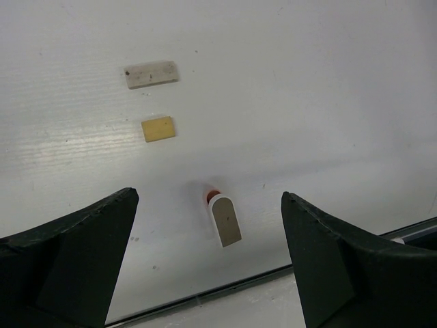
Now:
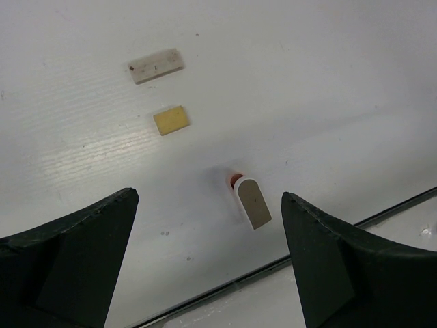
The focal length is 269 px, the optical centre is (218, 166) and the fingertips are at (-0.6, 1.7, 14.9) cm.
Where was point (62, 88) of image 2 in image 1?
[54, 81]
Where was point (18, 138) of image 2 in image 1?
[0, 123]
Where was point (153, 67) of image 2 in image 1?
[149, 75]
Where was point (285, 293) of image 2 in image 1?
[246, 313]
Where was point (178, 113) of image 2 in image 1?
[166, 123]
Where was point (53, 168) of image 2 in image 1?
[31, 158]
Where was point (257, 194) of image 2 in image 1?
[231, 213]
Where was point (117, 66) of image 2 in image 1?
[113, 69]
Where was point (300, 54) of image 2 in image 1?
[291, 85]
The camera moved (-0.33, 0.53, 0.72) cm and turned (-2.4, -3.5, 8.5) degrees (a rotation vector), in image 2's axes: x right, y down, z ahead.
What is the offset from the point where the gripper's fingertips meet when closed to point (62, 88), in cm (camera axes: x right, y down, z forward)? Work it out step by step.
Same point in image 1: (54, 81)
Lens distortion: small
With the camera's turn undone = (54, 81) rotated by (2.4, 3.5, -8.5) degrees = (63, 95)
Shift in y = 95 - 88 = 7 px, too small to triangulate
Estimated depth ≈ 26.8 cm
Right of the camera ≈ -15.7 cm
Down from the camera ≈ -7.9 cm
From the fingertips = (right, down, depth) - fingertips = (-15.7, -7.9, 26.8) - (-0.6, 1.7, 14.9) = (-15.1, -9.6, 11.9) cm
Is that point where the fingertips would close? no
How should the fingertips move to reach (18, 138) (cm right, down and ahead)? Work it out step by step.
Same point in image 1: (0, 123)
Lens distortion: small
With the camera's turn undone = (0, 123) rotated by (2.4, 3.5, -8.5) degrees = (20, 144)
Shift in y = 144 - 138 = 6 px, too small to triangulate
Estimated depth ≈ 26.2 cm
Right of the camera ≈ -19.7 cm
Down from the camera ≈ -2.8 cm
From the fingertips = (right, down, depth) - fingertips = (-19.7, -2.8, 26.2) - (-0.6, 1.7, 14.9) = (-19.1, -4.5, 11.3) cm
Is that point where the fingertips would close? no
